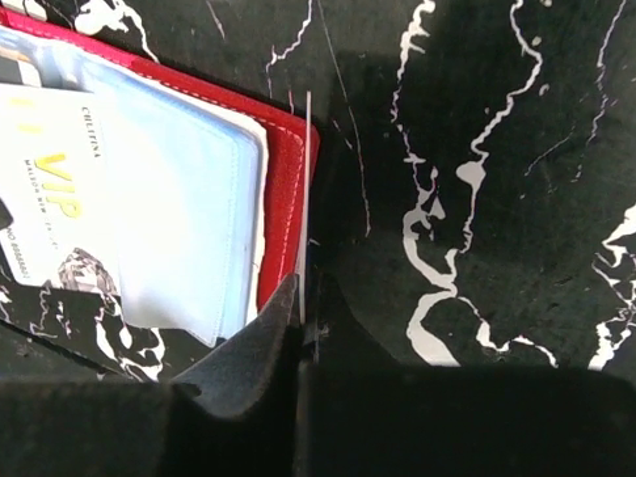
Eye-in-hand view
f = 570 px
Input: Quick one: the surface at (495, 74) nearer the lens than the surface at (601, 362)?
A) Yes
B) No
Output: A)
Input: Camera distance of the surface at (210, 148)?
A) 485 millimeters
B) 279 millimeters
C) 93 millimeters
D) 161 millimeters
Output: D)
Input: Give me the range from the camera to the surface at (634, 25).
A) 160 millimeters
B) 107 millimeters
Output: B)
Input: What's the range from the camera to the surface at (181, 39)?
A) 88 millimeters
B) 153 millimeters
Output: B)
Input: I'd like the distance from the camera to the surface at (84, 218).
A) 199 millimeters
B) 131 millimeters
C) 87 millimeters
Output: A)
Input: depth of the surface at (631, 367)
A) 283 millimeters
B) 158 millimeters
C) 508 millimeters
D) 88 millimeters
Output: B)
